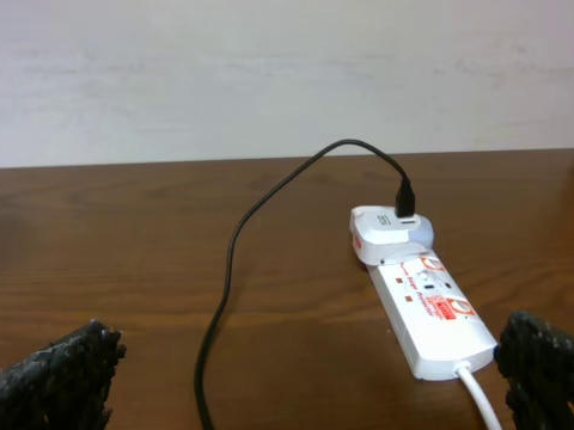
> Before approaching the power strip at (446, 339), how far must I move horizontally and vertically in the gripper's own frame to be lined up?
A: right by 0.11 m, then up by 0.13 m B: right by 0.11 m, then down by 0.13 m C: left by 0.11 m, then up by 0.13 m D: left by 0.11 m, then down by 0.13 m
B
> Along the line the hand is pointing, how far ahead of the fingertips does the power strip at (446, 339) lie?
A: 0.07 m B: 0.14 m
B
